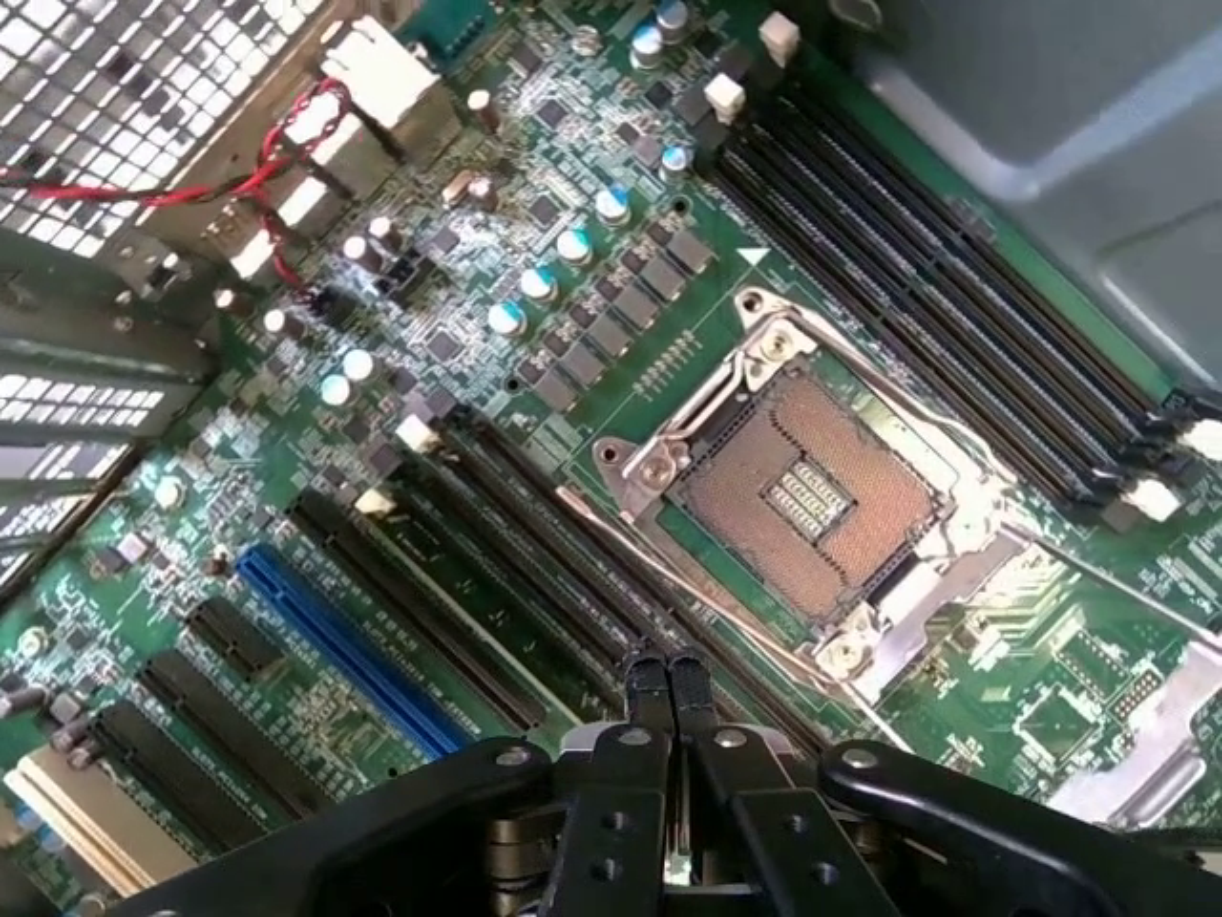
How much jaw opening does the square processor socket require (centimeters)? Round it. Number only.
6
